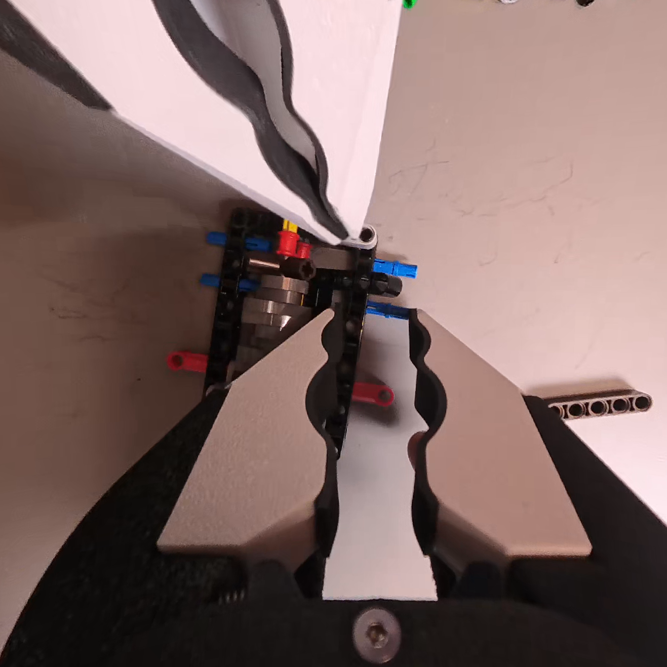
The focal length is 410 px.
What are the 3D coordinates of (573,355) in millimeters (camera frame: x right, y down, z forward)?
(94, 9, 148)

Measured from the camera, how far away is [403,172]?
156 mm

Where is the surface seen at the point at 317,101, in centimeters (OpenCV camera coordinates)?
(-0.2, -4.7, 8.5)

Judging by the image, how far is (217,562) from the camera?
63 millimetres

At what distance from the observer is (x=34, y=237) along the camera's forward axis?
0.595ft

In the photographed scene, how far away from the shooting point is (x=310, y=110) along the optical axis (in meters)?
0.087

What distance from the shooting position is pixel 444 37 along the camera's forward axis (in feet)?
0.497

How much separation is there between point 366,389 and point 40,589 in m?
0.109

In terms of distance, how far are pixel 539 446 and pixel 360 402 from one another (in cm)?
9.2

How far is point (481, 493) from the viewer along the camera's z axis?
6.8 centimetres

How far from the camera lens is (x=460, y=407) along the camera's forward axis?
0.087 meters

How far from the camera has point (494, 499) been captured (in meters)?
0.066

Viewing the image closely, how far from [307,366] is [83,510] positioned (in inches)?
5.63

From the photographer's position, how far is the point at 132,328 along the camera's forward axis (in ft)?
0.580

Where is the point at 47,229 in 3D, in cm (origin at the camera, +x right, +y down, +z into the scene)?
(-11.2, -4.1, 18.1)
